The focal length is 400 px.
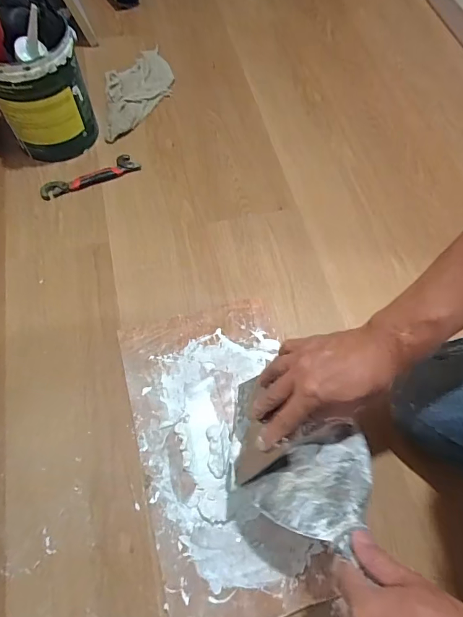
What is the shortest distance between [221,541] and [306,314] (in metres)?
0.352

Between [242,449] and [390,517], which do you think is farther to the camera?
[390,517]

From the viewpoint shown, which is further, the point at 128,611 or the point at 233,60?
the point at 233,60

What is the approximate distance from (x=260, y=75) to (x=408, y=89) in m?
0.333

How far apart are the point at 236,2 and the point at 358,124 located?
429 mm

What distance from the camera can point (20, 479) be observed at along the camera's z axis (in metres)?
0.547

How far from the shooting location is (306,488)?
41.9 cm

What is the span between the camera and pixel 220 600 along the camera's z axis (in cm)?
47.9

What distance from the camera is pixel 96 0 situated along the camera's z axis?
3.106 ft

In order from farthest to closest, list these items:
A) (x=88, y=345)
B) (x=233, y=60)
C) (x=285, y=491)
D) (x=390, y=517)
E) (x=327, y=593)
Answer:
(x=233, y=60) > (x=88, y=345) > (x=390, y=517) > (x=327, y=593) > (x=285, y=491)

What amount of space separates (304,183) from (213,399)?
464 millimetres

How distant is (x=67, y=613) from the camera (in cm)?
48.9

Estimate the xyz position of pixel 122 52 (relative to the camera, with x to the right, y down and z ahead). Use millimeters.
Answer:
(-252, -594, 933)

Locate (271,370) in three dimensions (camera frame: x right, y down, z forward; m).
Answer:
(0.045, 0.071, 0.457)

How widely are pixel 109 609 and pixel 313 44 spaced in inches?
45.72

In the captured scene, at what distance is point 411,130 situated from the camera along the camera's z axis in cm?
85.0

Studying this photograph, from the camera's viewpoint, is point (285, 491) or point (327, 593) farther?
point (327, 593)

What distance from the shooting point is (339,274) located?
69.7 centimetres

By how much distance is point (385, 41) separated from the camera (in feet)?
3.142

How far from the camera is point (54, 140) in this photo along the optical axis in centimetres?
75.2

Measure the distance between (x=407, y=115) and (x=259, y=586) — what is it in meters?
0.906

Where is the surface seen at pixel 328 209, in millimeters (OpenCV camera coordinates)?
(184, -187, 763)

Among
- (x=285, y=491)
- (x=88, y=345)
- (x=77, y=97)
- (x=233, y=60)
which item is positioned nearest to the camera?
(x=285, y=491)
